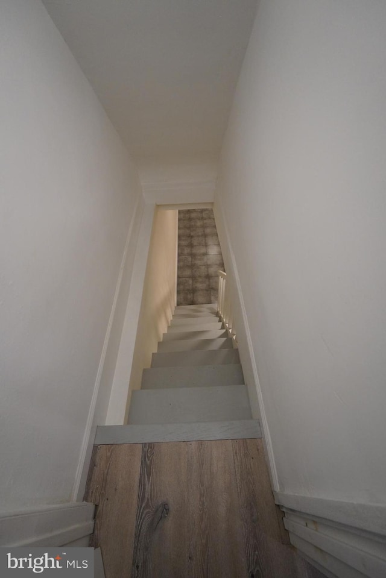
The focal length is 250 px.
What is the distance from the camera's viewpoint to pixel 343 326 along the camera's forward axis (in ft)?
1.89

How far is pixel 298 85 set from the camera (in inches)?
29.5

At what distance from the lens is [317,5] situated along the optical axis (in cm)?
62

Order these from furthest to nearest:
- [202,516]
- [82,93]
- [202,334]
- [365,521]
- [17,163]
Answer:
[202,334] > [82,93] > [202,516] > [17,163] > [365,521]

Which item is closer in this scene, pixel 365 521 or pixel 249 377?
pixel 365 521

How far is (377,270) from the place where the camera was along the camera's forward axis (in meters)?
0.46

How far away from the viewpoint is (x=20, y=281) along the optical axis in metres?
0.80

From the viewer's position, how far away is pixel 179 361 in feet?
7.55

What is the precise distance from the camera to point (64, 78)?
1.23 meters

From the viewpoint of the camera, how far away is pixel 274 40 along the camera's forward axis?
0.98 metres

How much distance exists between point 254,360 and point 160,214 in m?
2.37

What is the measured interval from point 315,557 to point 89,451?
1011 mm

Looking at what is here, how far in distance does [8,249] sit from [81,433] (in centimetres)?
92

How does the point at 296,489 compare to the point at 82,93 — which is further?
the point at 82,93

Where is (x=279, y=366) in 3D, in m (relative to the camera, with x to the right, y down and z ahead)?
(0.36, 0.32, 1.02)

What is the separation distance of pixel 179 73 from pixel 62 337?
5.73 feet

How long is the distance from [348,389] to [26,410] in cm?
95

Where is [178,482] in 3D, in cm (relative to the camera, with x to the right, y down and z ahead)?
(-7, 92, 117)

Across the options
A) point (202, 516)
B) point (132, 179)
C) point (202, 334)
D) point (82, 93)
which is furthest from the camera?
point (202, 334)

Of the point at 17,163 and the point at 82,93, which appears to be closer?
the point at 17,163

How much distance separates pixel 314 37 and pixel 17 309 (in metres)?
1.14

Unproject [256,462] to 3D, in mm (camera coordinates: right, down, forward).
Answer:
(312, 859, 1221)

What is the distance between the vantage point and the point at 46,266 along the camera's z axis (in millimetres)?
949
